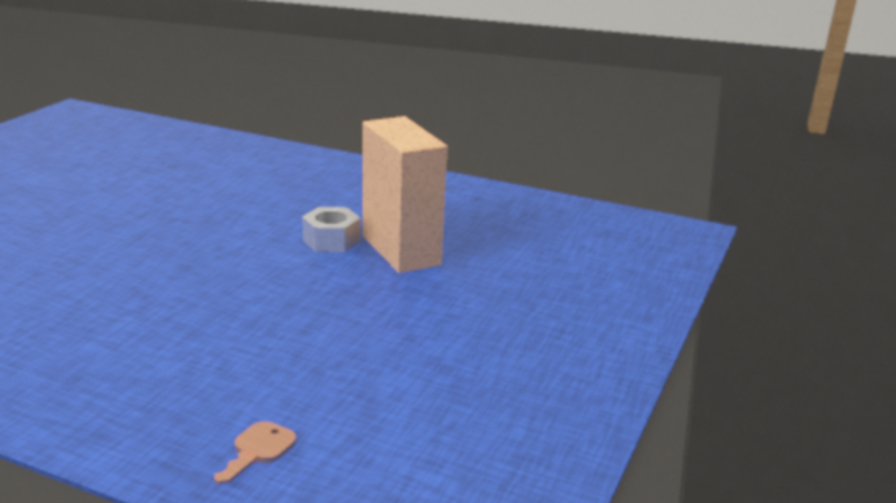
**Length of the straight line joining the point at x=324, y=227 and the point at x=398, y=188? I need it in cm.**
6.4 centimetres

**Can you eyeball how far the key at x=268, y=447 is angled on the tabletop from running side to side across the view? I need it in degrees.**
61 deg

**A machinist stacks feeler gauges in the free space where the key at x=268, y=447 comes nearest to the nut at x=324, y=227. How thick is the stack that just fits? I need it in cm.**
18.8 centimetres

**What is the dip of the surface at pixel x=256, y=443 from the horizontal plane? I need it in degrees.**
0 deg

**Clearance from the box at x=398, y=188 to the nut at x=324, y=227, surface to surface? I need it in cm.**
0.4 centimetres

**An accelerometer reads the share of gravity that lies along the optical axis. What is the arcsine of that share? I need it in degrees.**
25 deg

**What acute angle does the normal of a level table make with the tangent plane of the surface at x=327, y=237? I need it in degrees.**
0 deg

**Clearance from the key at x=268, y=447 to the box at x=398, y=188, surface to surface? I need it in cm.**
17.0 centimetres

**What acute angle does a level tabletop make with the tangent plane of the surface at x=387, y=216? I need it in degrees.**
90 deg

